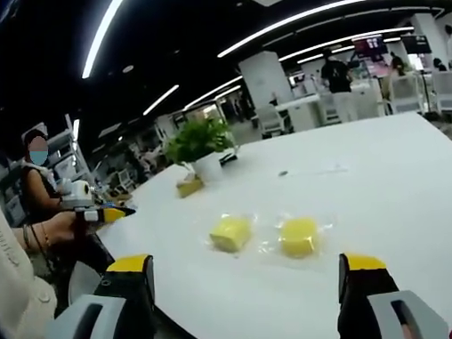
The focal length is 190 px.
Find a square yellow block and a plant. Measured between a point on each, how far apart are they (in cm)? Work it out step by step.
Square yellow block: pixel (300, 235), depth ≈ 33.1 cm
Plant: pixel (199, 138), depth ≈ 89.8 cm
Offset in the image plane ≈ 43.9 cm
Depth offset = 89.8 − 33.1 = 56.7 cm
Straight-line distance = √(offset in the image plane² + depth offset²) = √(43.9² + 56.7²) = 71.7 cm
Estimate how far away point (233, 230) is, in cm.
42.4
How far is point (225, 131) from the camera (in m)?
0.968
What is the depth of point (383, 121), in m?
0.765
